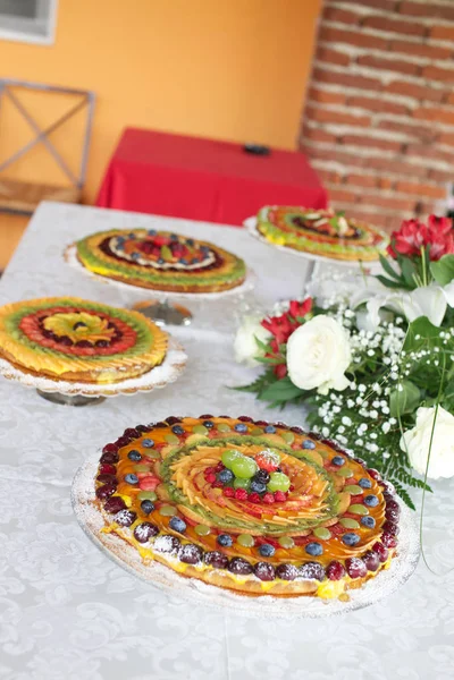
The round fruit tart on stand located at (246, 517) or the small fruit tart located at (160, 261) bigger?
the round fruit tart on stand

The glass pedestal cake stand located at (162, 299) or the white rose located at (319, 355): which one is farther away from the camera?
the glass pedestal cake stand

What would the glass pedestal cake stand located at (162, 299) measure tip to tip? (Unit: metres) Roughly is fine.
0.3 m

